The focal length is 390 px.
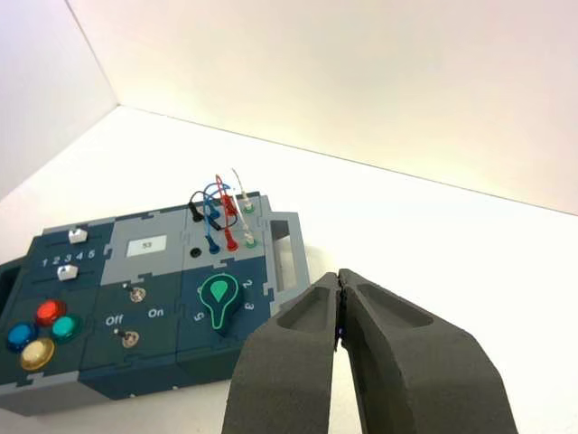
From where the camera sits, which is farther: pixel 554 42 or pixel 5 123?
pixel 5 123

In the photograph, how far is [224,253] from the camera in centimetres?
46.8

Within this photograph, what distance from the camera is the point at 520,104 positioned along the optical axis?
454mm

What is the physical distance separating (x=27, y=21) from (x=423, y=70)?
0.67m

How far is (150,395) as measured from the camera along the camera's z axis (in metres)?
0.45

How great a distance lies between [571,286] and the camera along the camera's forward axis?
1.499 feet

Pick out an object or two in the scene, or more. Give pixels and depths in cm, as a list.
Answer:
- green knob [220,299]: 42.2 cm

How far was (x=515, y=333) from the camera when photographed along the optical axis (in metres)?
0.43

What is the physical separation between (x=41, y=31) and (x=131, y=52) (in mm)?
150

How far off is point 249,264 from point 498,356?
0.30 metres

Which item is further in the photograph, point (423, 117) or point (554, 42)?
point (423, 117)

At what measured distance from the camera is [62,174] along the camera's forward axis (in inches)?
29.57

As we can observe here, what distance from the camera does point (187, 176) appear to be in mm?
696

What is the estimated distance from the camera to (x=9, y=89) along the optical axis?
2.267ft

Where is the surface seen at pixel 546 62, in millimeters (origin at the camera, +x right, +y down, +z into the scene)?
(288, -172, 408)

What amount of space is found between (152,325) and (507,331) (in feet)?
1.33

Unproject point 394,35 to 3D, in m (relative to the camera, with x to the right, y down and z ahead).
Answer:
(0.132, -0.227, 0.473)

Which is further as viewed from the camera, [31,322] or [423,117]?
[423,117]
